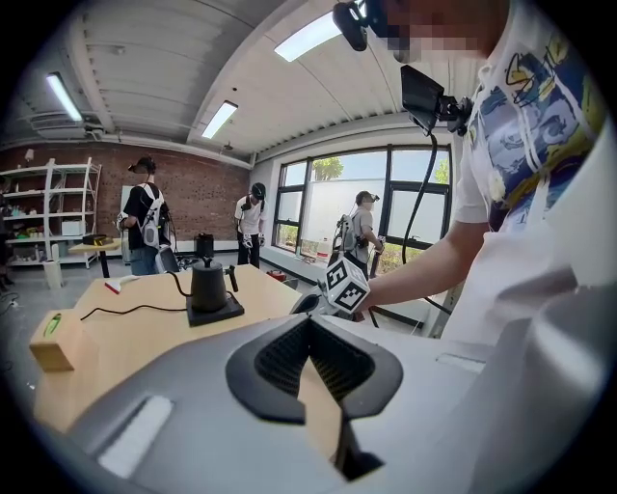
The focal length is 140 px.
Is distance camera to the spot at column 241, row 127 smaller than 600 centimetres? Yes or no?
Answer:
Yes
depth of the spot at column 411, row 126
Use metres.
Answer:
Approximately 1.431 metres
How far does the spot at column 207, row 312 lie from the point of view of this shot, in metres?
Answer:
Approximately 0.415 metres
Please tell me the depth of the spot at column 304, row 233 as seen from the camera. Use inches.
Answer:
Approximately 123.8 inches
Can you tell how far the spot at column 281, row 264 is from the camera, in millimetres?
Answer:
Approximately 3163 millimetres
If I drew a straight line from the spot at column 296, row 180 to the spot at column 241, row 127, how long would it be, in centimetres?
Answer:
Approximately 165.6 centimetres
